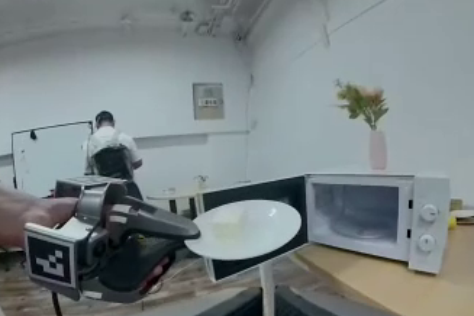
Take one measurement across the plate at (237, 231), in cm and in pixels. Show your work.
True size ≈ 12.7 cm
Opposite edges: (201, 237), (301, 220)
Apparent size = √((301 - 201)² + (237 - 220)²) = 101 px
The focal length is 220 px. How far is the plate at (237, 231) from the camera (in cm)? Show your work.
Depth = focal length · true size / apparent size = 220 · 12.7 / 101 = 27.7 cm
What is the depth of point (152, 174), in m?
2.826
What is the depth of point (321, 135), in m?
2.047
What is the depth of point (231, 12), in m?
2.579
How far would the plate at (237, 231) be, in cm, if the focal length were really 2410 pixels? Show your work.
Depth = focal length · true size / apparent size = 2410 · 12.7 / 101 = 303.0 cm
